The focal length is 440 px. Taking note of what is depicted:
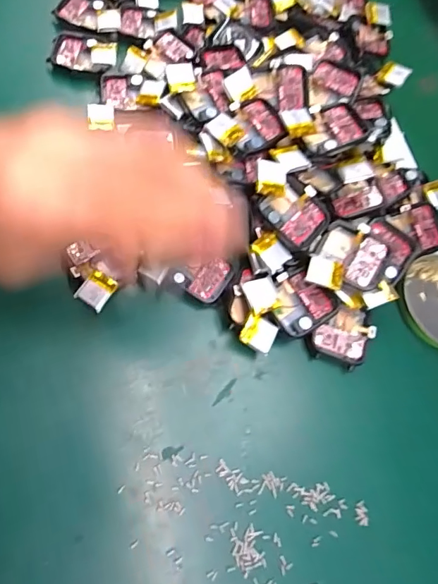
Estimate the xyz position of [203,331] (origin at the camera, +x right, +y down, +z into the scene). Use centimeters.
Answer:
(-1.3, 2.2, 28.9)

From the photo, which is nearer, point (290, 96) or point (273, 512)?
point (273, 512)

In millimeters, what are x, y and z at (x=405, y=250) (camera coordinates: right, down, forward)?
(121, -32, 312)

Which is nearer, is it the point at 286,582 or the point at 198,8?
the point at 286,582

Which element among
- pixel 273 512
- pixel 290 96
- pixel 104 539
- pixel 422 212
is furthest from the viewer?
pixel 422 212

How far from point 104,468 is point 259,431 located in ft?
0.299

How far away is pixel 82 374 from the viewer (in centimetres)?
27.1

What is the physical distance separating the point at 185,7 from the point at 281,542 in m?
0.390

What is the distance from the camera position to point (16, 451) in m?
0.249

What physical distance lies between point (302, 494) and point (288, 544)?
26mm

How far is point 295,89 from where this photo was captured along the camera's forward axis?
0.299m

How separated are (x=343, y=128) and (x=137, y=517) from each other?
26.7 cm

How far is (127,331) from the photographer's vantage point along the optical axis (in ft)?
0.931

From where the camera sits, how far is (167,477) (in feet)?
0.848

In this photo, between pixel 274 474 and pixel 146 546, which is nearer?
pixel 146 546

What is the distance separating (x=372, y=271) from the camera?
0.293 meters

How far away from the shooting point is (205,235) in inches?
7.28

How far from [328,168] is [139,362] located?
18.1 centimetres

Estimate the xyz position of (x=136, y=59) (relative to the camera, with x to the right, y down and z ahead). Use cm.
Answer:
(-6.6, -18.3, 31.9)

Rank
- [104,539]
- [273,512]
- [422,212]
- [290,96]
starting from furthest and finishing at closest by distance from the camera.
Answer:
[422,212] > [290,96] > [273,512] > [104,539]

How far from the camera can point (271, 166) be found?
272mm

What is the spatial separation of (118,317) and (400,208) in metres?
0.214

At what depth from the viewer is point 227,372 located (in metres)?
0.285
